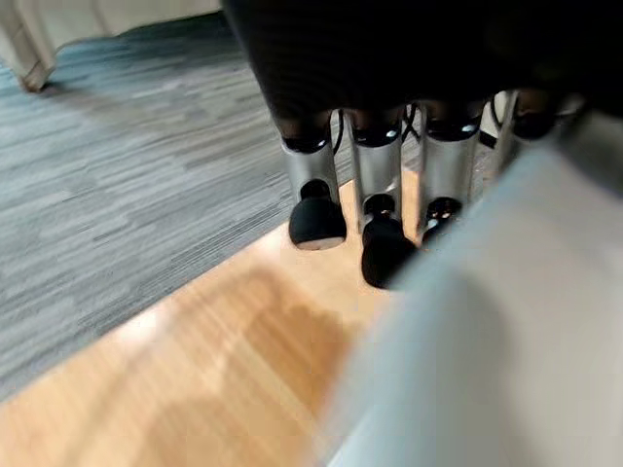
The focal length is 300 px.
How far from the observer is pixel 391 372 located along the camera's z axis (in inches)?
4.03

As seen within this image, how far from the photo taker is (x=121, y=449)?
0.130 m

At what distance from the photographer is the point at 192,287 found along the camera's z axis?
0.185 meters

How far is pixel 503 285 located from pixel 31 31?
55.74 inches

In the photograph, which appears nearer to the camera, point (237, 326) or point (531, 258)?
point (531, 258)

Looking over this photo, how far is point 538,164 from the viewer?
105mm

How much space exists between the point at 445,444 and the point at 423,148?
0.270 ft

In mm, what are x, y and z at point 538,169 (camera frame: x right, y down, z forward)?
(75, -28, 105)

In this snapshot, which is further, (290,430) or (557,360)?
(290,430)

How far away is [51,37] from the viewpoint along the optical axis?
920 mm

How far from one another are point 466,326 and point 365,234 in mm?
42

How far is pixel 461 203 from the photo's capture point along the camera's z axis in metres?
0.097

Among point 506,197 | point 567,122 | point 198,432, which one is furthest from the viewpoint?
point 198,432

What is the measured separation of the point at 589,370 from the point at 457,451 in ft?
0.174

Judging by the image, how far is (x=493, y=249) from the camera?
9.5cm

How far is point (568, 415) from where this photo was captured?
9.1 centimetres

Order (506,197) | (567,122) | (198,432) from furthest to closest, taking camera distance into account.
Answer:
(198,432) > (506,197) > (567,122)

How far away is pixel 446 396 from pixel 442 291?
3.2 centimetres

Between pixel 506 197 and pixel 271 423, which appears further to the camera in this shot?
pixel 271 423

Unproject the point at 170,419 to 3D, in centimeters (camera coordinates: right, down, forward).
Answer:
(-6.8, 7.8, 14.1)

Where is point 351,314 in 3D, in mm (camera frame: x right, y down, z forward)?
(20, 38, 184)

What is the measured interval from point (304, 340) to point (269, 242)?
0.075 m

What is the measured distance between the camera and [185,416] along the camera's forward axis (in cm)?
14.3
